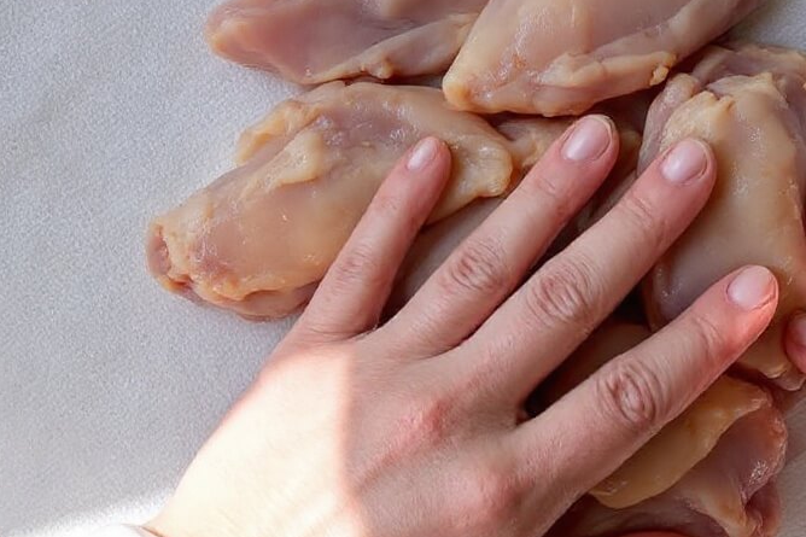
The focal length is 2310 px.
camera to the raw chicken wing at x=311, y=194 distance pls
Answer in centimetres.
Approximately 58.3 cm.
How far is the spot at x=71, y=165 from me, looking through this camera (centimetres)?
61.1 cm.
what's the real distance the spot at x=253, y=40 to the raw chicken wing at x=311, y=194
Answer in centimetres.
They're about 4.6 cm apart.
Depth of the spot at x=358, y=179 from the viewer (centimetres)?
The camera is 58.6 cm from the spot at x=358, y=179.
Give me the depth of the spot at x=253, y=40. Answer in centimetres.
Estimated at 59.7 cm.
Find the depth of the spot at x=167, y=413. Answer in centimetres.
61.2 cm or so.
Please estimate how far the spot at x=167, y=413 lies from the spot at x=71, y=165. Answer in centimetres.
The distance is about 7.0 cm.
